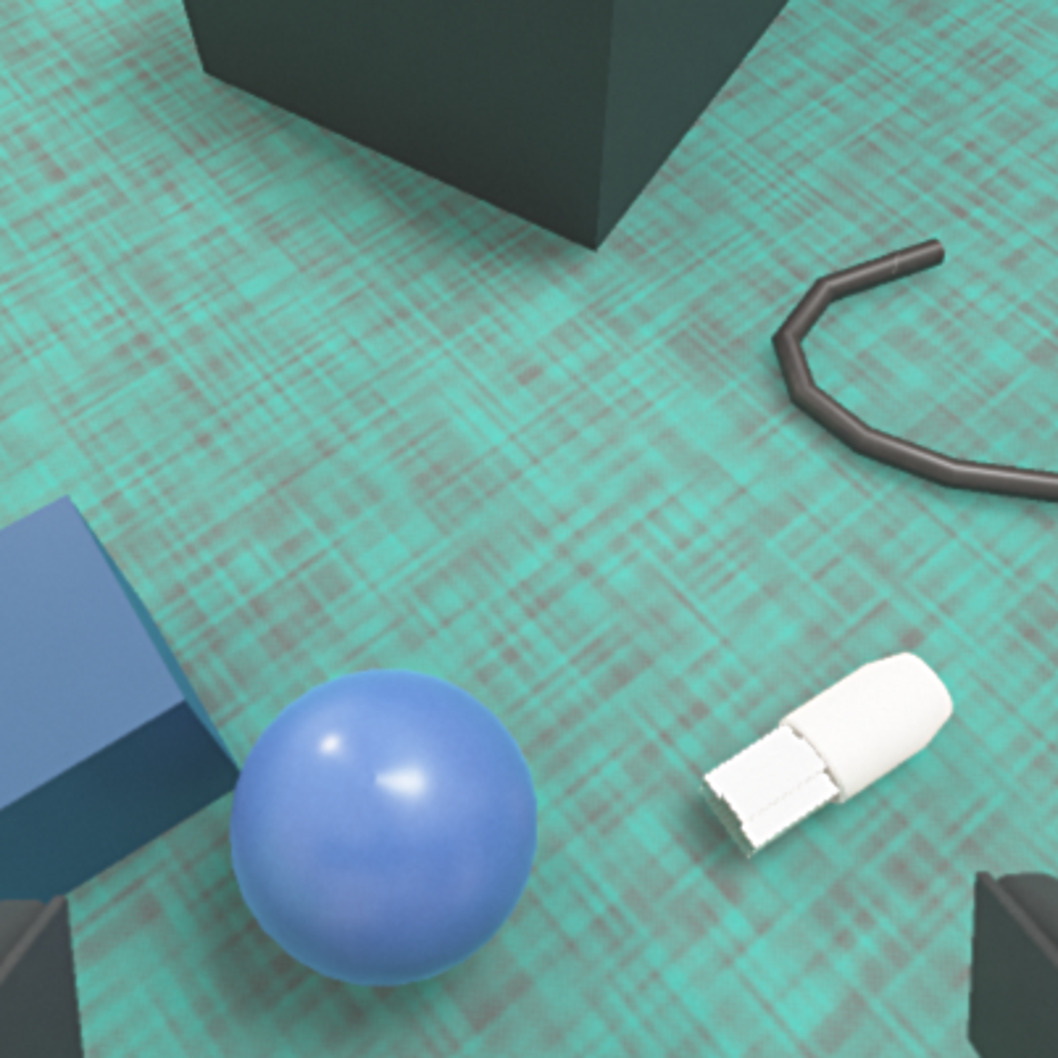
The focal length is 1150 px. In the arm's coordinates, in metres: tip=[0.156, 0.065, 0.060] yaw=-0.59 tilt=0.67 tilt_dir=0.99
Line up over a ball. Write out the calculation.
Ball: at (382, 827)
Going straight down, the gripper lands at: (524, 1028)
Offset right in the image ≈ -0.016 m
Offset up in the image ≈ 0.018 m
Image right, in the arm's axes = (cos(yaw), sin(yaw)) = (cos(-0.59), sin(-0.59)) = (0.831, -0.556)
Image up, in the arm's axes = (-sin(yaw), cos(yaw)) = (0.556, 0.831)
Move = offset right · image right + offset up · image up = -0.016 · (0.831, -0.556) + 0.018 · (0.556, 0.831) = (-0.003, 0.024) m
Target = tip + move = (0.156, 0.065) + (-0.003, 0.024) = (0.153, 0.089) m
Distance to move = √((-0.003)² + 0.024²) = 0.024 m
Already lined up (within 0.02 m)? 0.024 ≥ 0.02, so no
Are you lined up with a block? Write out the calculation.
Block: at (25, 711)
Going straight down, the gripper lands at: (524, 1028)
Offset right in the image ≈ -0.060 m
Offset up in the image ≈ 0.034 m
Image right, in the arm's axes = (cos(yaw), sin(yaw)) = (cos(-0.59), sin(-0.59)) = (0.831, -0.556)
Image up, in the arm's axes = (-sin(yaw), cos(yaw)) = (0.556, 0.831)
Move = offset right · image right + offset up · image up = -0.060 · (0.831, -0.556) + 0.034 · (0.556, 0.831) = (-0.031, 0.062) m
Target = tip + move = (0.156, 0.065) + (-0.031, 0.062) = (0.125, 0.127) m
Distance to move = √((-0.031)² + 0.062²) = 0.069 m
Lined up (within 0.02 m)? 0.069 ≥ 0.02, so no
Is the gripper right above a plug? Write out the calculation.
Plug: at (827, 751)
Going straight down, the gripper lands at: (524, 1028)
Offset right in the image ≈ 0.043 m
Offset up in the image ≈ 0.034 m
Image right, in the arm's axes = (cos(yaw), sin(yaw)) = (cos(-0.59), sin(-0.59)) = (0.831, -0.556)
Image up, in the arm's axes = (-sin(yaw), cos(yaw)) = (0.556, 0.831)
Move = offset right · image right + offset up · image up = 0.043 · (0.831, -0.556) + 0.034 · (0.556, 0.831) = (0.055, 0.004) m
Target = tip + move = (0.156, 0.065) + (0.055, 0.004) = (0.211, 0.069) m
Distance to move = √(0.055² + 0.004²) = 0.055 m
Lined up (within 0.02 m)? 0.055 ≥ 0.02, so no
